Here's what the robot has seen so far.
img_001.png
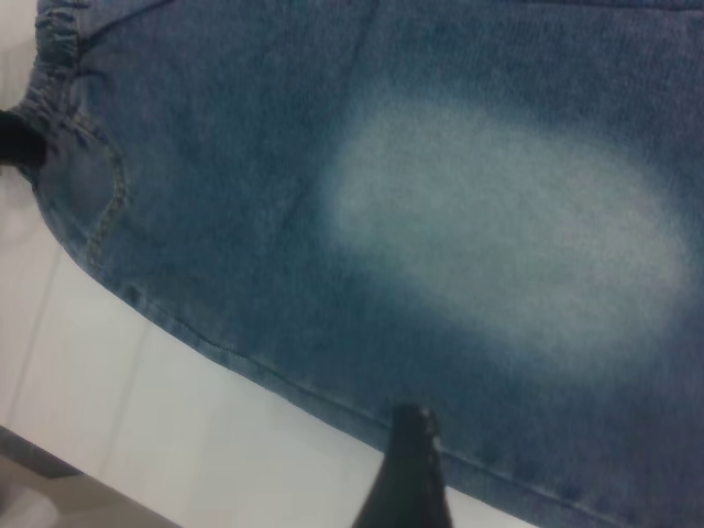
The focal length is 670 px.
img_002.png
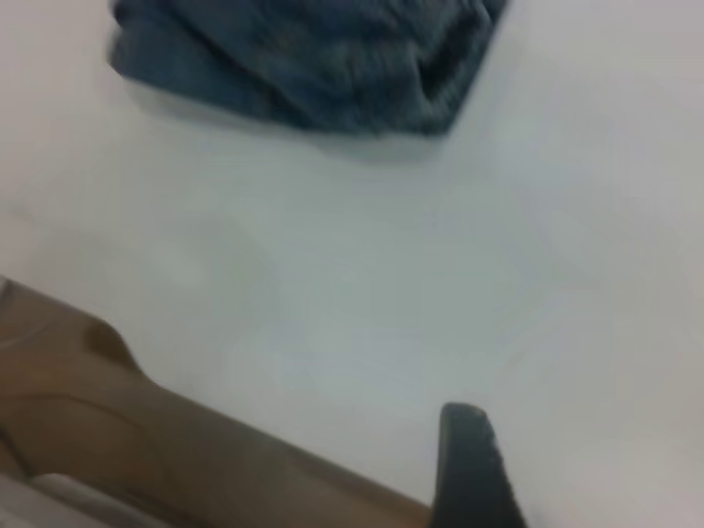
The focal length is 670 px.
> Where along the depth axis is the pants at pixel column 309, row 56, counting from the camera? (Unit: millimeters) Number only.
423
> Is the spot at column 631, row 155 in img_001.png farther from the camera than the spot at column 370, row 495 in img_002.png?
No
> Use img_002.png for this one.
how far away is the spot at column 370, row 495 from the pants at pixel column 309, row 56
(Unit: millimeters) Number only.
273
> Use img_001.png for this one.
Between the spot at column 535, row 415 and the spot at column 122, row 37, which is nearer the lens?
spot at column 535, row 415
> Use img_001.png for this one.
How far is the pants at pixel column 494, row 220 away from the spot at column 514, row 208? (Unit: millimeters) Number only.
10
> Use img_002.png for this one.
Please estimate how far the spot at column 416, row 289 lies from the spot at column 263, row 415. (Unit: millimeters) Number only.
127
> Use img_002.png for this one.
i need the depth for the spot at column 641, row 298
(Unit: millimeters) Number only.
431
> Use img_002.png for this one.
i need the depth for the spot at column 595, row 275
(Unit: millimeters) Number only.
436
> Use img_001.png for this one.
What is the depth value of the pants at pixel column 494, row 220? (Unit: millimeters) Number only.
299
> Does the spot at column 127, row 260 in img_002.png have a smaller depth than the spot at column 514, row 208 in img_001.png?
No
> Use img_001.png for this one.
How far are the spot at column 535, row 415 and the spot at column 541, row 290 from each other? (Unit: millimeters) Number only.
53
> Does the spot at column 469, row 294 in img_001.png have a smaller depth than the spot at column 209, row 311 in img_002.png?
Yes
